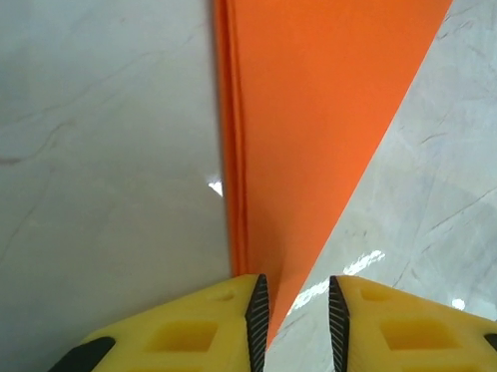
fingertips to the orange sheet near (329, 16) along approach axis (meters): 0.030
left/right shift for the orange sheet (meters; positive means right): 0.008
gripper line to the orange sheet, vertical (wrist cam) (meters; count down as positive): -0.059
